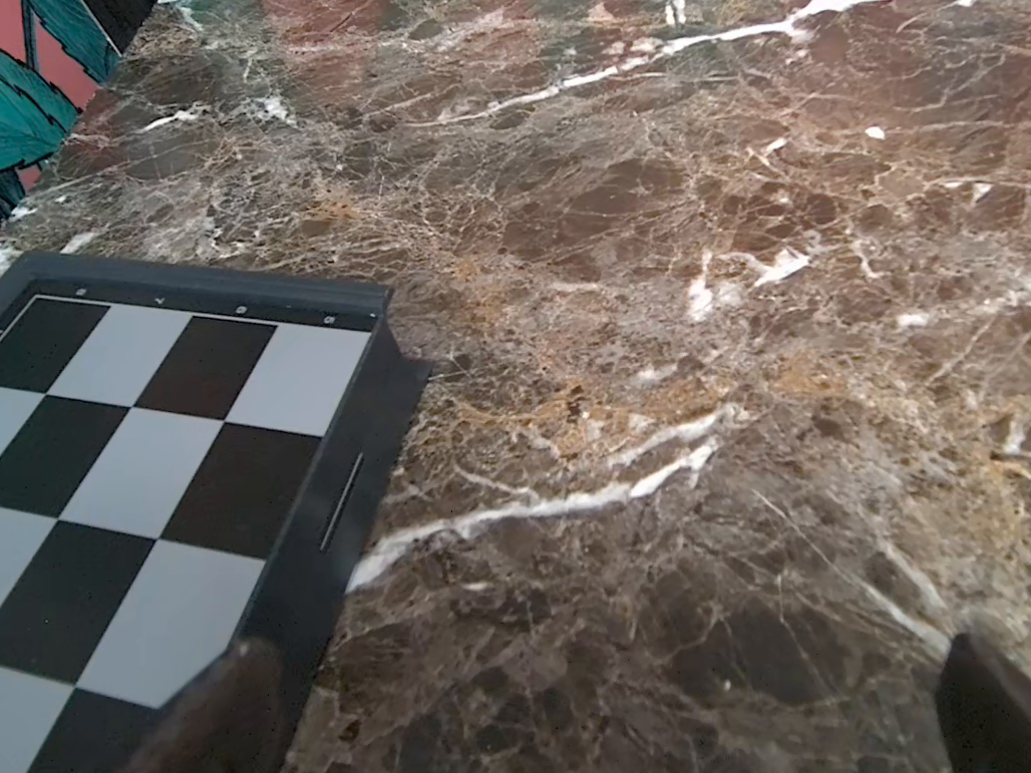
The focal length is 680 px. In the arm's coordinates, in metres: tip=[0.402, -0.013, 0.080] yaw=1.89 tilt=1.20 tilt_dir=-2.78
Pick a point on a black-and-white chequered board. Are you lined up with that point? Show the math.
Black-and-white chequered board: at (22, 517)
Going straight down, the gripper lands at: (639, 761)
Error right in the picture: about -0.137 m
Error up in the picture: about 0.041 m
Picture right, in the arm's axes = (cos(yaw), sin(yaw)) = (cos(1.89), sin(1.89)) = (-0.314, 0.949)
Picture up, in the arm's axes = (-sin(yaw), cos(yaw)) = (-0.949, -0.314)
Move = error right * picture right + error up * picture up = -0.137 * (-0.314, 0.949) + 0.041 * (-0.949, -0.314) = (0.004, -0.143) m
New position = tip + move = (0.402, -0.013) + (0.004, -0.143) = (0.406, -0.156) m
Length of the move = sqrt(0.004^2 + (-0.143)^2) = 0.143 m
Lined up (within 0.02 m)? 0.143 >= 0.02, so no
